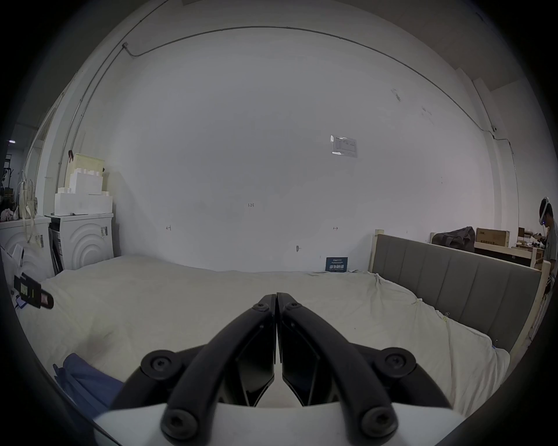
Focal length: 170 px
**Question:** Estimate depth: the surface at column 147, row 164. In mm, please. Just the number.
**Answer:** 1040

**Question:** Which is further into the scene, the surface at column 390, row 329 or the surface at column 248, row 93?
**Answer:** surface at column 248, row 93

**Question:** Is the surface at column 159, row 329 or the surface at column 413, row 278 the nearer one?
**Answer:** surface at column 159, row 329

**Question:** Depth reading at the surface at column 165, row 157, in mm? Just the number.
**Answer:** 1048

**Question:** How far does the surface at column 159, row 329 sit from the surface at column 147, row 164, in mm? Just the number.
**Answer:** 1285

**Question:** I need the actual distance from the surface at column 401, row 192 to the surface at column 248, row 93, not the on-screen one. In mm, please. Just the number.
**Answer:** 1529

